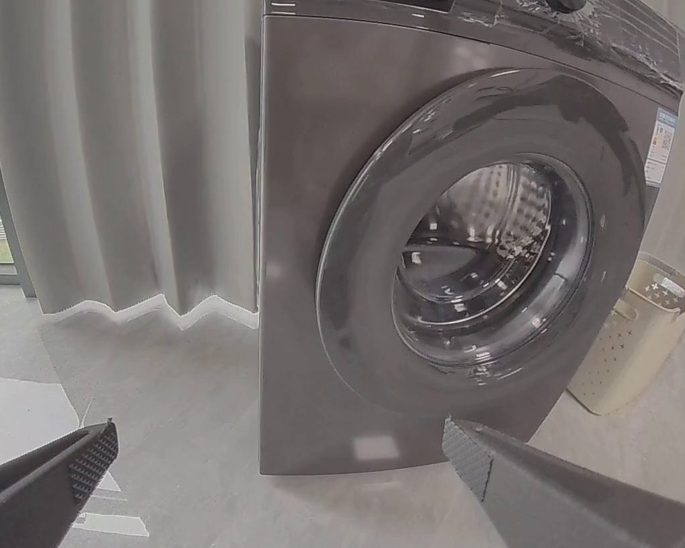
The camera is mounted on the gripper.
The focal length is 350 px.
How do the surface at x=312, y=532 and the surface at x=581, y=141 compare, which is closer to the camera? Format: JSON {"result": "surface at x=581, y=141"}
Distance from the surface at x=419, y=147 to the surface at x=86, y=449, in centimeters? Format: JSON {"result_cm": 31.5}
Which of the two, the surface at x=419, y=147 or the surface at x=124, y=179, is further from the camera? Format: JSON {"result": "surface at x=124, y=179"}
Need to know the nearer one: the surface at x=154, y=146 or the surface at x=451, y=346. Format: JSON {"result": "surface at x=451, y=346"}
What distance separates the surface at x=86, y=449 from the camera, in centimeters? Format: JSON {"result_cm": 7.4}
If I drew a straight line from the surface at x=451, y=346 to the surface at x=312, y=532, how long would it be, in centimeters? Format: JSON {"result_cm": 39.4}
Say how far the surface at x=154, y=146 is from the surface at x=124, y=179. In centimeters, please. Format: JSON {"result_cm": 14.4}
